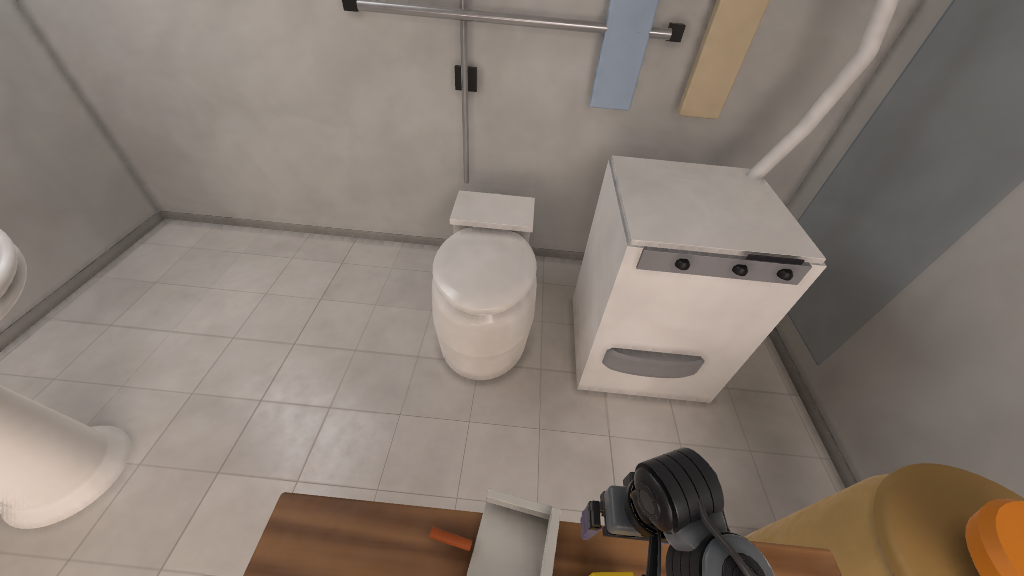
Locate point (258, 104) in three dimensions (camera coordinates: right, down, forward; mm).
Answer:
(-1260, -912, 1925)

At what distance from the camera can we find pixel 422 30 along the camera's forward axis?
5.411ft

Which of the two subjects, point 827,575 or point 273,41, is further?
point 273,41

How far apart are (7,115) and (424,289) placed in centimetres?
194.1

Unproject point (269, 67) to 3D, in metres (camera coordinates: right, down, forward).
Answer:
(-1.127, -1.025, 1.800)

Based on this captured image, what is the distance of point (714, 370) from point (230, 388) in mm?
2078

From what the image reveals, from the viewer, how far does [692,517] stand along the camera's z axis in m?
0.374

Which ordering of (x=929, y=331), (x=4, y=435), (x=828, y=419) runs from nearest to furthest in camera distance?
(x=4, y=435)
(x=929, y=331)
(x=828, y=419)

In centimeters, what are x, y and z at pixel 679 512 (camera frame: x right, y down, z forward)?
(16.0, 21.4, 36.9)

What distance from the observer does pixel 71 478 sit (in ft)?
4.297

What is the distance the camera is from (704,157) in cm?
194.2

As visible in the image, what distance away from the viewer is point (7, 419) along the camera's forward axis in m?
1.141

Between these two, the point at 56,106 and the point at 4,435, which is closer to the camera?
the point at 4,435

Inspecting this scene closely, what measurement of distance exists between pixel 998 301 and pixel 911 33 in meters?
1.078

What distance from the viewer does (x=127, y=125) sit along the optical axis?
2.057 m

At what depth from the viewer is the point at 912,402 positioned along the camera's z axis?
1.345m

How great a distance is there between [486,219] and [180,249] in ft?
6.302

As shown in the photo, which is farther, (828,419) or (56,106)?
(56,106)

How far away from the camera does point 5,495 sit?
1211mm

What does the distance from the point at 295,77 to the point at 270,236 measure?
1030 mm

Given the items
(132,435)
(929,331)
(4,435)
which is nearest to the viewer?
(4,435)

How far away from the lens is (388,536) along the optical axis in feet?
2.176

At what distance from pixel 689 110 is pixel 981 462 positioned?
5.056 feet
